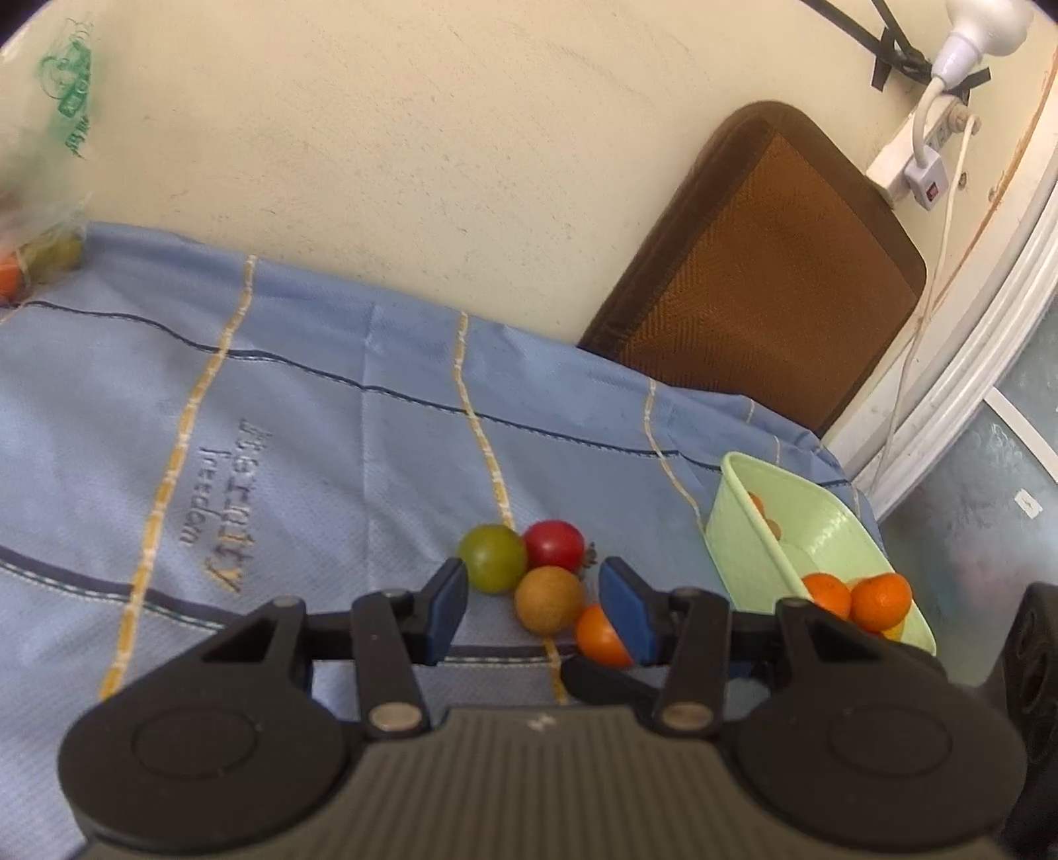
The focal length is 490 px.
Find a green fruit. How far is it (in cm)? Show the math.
Pixel: (494, 554)
Opposite edges: (481, 525), (508, 590)
Size in pixels = √((508 − 481)² + (590 − 525)²) = 70 px
Real size ≈ 2.8 cm
Distance = focal length × real size ÷ size in pixels = 490 × 2.8 ÷ 70 = 19.6 cm
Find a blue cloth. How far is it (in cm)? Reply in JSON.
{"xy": [336, 440], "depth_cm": 22.0}
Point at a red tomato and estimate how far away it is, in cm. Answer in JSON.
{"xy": [553, 542], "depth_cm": 20.6}
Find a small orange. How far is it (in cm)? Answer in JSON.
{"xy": [879, 599], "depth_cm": 21.9}
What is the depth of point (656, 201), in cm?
32.8
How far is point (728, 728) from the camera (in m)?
0.057
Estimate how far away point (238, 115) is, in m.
0.211
